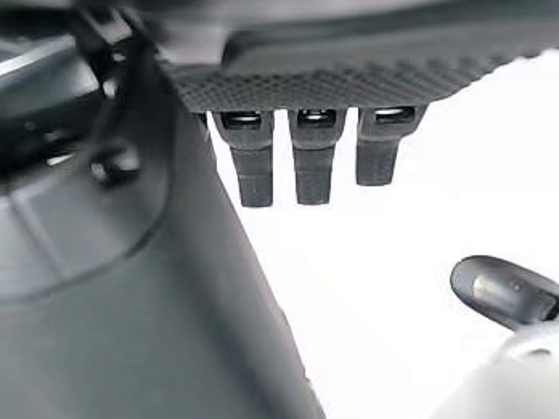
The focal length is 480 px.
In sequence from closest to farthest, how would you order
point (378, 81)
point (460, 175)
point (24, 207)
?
point (24, 207)
point (378, 81)
point (460, 175)

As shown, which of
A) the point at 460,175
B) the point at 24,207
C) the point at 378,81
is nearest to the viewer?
the point at 24,207

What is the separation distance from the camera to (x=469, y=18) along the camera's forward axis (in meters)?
0.056

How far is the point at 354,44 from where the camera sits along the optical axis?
60 millimetres

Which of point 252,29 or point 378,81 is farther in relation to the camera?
point 378,81

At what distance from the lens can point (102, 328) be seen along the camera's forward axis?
53 millimetres

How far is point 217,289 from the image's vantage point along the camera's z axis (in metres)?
0.060

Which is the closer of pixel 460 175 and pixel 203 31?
pixel 203 31

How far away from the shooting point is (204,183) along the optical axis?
60mm

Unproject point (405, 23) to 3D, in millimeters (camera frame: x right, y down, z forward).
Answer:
(14, -21, 56)

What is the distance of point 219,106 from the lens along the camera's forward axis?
0.101 metres

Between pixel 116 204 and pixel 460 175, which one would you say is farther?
pixel 460 175

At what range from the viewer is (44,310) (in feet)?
0.164

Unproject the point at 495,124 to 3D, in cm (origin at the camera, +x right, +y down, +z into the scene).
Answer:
(22.7, -8.9, 53.3)

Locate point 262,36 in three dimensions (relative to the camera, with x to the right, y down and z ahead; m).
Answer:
(-0.002, -0.020, 0.058)

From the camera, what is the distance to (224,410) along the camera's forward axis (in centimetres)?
6.3

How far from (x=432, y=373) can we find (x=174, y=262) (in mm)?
545

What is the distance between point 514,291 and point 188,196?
0.502m

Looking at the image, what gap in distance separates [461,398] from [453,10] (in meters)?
0.085

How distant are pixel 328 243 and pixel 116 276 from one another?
21.45 inches

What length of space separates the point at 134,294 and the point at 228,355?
0.016 m

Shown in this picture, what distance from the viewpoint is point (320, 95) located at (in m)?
0.096
